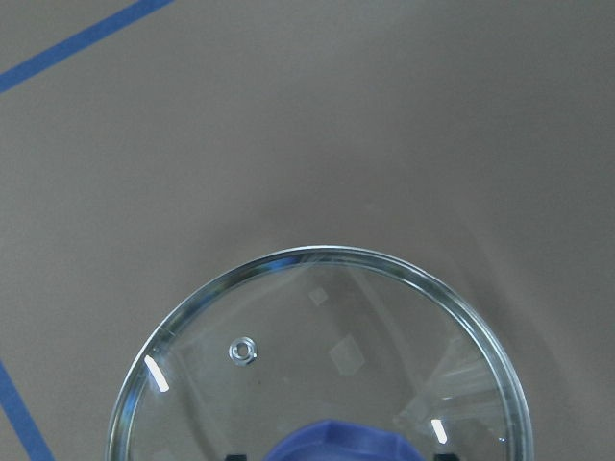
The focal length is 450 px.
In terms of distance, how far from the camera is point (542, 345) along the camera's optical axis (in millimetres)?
242

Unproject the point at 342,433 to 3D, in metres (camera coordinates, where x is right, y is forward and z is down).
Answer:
(0.014, 0.177, 0.080)

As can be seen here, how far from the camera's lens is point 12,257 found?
239 millimetres

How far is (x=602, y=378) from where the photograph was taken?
24.1 cm

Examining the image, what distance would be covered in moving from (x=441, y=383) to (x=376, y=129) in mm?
142

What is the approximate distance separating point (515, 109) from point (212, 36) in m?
0.180

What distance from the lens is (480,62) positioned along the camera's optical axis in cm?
26.0

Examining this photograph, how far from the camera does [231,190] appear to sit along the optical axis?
247 mm

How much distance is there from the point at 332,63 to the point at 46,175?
17.2 cm

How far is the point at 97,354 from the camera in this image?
23.5cm

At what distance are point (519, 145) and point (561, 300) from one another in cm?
9.0

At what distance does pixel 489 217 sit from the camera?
0.249 m

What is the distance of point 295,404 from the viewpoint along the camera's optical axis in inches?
8.94

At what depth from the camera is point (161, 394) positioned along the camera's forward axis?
22.6 centimetres

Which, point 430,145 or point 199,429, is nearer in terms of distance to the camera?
point 199,429

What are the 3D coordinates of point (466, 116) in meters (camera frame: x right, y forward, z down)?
(0.091, 0.256, -0.066)

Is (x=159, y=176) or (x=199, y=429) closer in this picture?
(x=199, y=429)

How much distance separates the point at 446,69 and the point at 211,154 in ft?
0.471

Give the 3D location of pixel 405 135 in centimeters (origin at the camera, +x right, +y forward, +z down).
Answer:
(5.6, 25.4, -5.5)

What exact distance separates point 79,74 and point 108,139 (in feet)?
0.138
